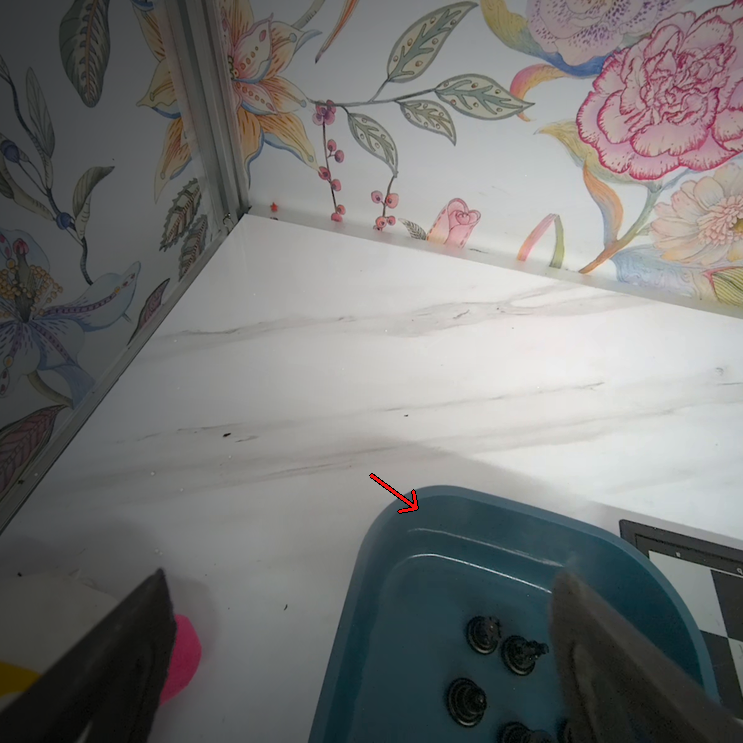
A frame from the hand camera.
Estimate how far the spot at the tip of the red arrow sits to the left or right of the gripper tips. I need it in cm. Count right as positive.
3.2
